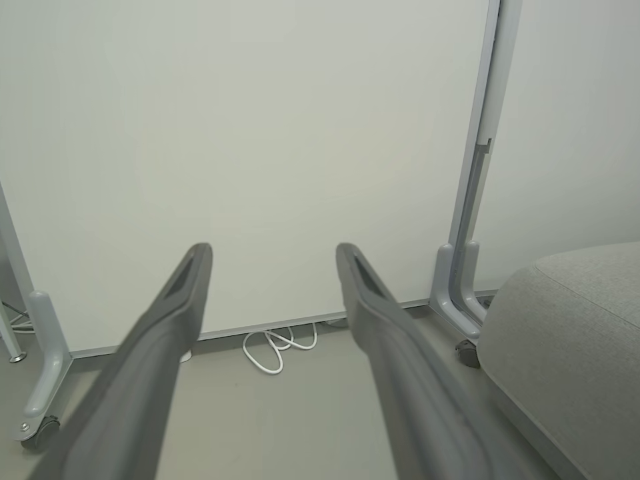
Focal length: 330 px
The offset in depth of pixel column 351, row 361 relative to pixel column 218, row 457 is 0.24 m.
The depth of pixel column 393, row 109 is 0.70 m.
Out of pixel column 472, row 120 and pixel column 91, row 165, closest to the camera is pixel column 91, row 165.
